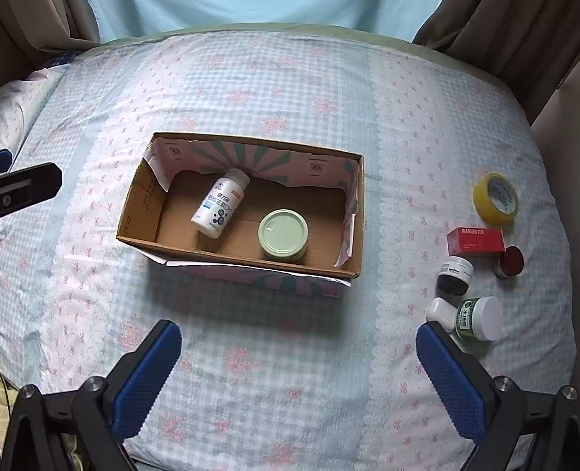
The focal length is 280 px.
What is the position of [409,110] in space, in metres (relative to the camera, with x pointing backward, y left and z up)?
(-0.503, -0.248, 0.264)

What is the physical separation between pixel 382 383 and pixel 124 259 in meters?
0.445

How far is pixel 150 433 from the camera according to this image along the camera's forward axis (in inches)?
11.89

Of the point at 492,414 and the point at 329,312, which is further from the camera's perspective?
the point at 329,312

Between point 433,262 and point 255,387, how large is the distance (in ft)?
1.092

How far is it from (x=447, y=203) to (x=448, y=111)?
9.66 inches

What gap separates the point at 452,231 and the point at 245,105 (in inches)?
17.42

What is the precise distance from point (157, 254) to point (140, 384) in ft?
0.900

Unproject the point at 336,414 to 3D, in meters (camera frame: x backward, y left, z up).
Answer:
(-0.325, -0.063, -0.248)

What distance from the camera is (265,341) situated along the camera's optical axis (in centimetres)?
36.6

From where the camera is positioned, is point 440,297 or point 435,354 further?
point 440,297

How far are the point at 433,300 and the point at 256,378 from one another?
0.942 ft

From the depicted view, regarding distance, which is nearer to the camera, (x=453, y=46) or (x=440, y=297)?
(x=440, y=297)

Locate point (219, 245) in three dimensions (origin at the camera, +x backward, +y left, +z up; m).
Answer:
(-0.411, 0.107, -0.015)

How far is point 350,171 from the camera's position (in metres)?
0.383

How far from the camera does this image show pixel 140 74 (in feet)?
1.803

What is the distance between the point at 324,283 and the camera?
0.327 meters

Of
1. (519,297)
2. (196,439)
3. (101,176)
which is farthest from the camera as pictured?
(101,176)

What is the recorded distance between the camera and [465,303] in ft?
1.168

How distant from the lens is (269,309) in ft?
1.252

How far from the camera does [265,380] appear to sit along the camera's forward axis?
0.344m

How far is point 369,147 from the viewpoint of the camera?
0.469 metres

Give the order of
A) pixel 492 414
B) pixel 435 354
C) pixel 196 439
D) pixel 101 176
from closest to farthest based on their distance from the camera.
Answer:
pixel 492 414 → pixel 435 354 → pixel 196 439 → pixel 101 176
